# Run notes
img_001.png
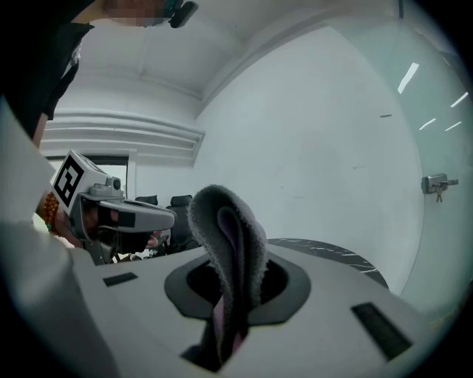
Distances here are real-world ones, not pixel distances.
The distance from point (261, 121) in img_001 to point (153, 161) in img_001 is 162.8 cm.
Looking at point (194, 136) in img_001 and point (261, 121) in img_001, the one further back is point (194, 136) in img_001.
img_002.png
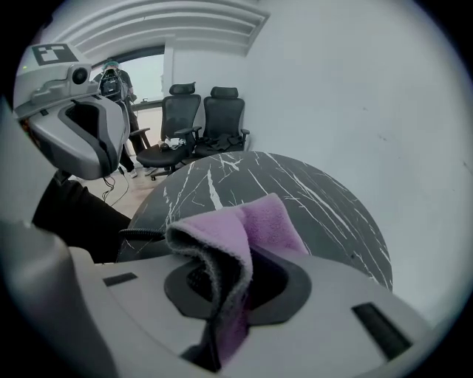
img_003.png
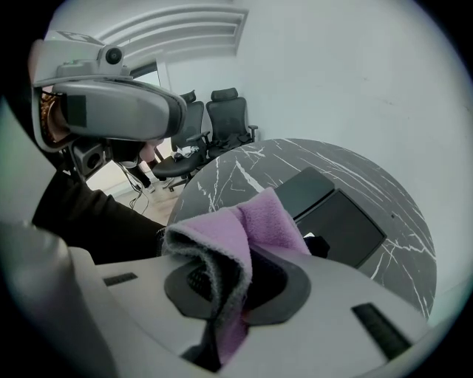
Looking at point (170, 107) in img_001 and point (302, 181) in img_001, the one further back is point (170, 107) in img_001.
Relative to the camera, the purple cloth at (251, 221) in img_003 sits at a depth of 11.1 cm.
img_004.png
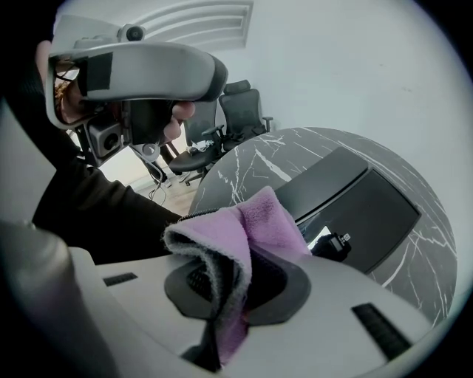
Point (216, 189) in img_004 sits 24.3 cm from the camera.
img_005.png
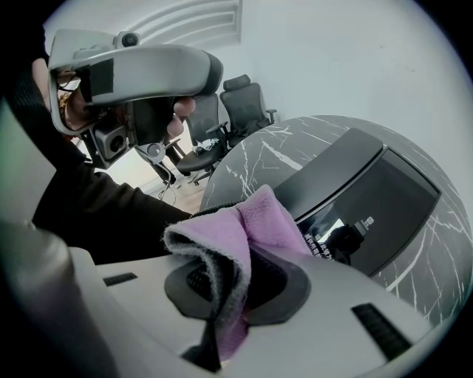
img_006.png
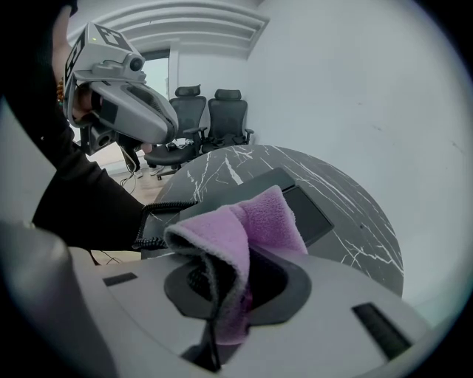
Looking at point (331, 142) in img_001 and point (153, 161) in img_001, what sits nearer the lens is point (331, 142) in img_001.
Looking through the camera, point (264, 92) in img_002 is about 85.4 cm away.
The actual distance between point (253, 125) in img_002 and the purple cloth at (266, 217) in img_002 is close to 128.5 cm.
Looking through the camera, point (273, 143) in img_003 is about 46.7 cm away.
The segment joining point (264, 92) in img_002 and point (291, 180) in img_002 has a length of 100.1 cm.
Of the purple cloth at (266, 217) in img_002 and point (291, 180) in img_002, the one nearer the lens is the purple cloth at (266, 217) in img_002.
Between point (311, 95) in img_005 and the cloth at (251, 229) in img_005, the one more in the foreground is the cloth at (251, 229) in img_005.
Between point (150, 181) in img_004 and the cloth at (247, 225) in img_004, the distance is 228.9 cm.
